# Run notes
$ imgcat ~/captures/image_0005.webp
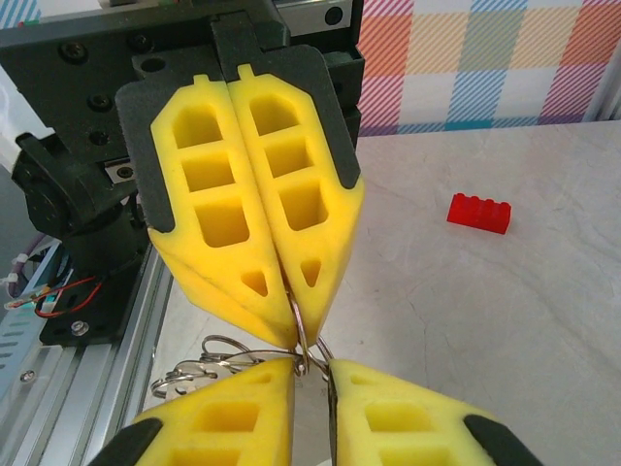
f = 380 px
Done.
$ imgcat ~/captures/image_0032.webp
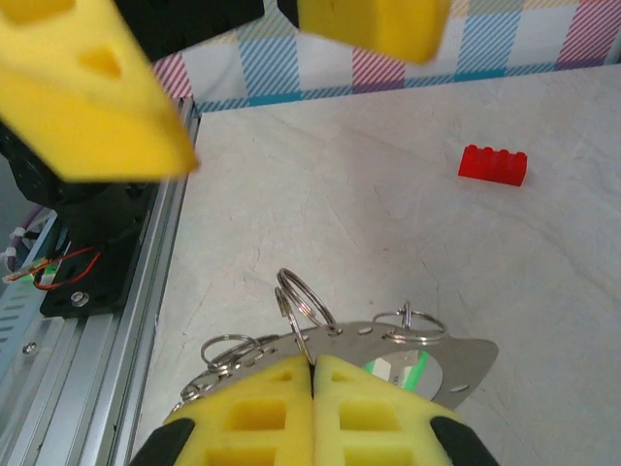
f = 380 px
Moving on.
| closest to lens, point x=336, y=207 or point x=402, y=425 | Point x=402, y=425. |
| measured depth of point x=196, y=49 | 568mm. |
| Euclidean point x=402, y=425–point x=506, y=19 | 702mm. |
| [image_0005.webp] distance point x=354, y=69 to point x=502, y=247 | 344mm. |
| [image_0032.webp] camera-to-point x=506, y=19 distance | 585mm. |
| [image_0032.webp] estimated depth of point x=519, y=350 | 270mm. |
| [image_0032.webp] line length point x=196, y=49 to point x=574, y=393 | 603mm. |
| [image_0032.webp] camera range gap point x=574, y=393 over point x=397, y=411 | 179mm. |
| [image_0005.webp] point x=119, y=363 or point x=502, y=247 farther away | Point x=502, y=247. |
